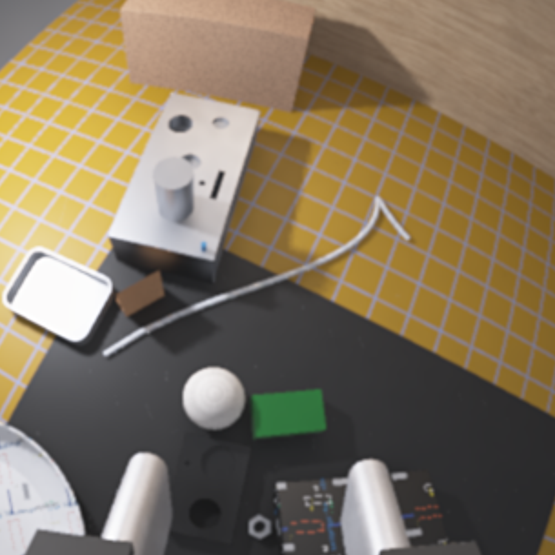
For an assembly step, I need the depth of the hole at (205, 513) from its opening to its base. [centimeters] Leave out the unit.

1.4

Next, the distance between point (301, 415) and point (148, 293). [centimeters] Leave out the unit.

19.1

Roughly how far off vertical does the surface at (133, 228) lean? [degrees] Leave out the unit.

90

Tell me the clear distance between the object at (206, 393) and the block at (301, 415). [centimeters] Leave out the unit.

0.7

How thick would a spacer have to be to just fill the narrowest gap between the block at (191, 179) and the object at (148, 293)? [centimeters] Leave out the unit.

1.2

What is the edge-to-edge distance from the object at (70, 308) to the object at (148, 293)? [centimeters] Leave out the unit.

0.7

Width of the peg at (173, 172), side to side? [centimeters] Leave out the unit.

3.7

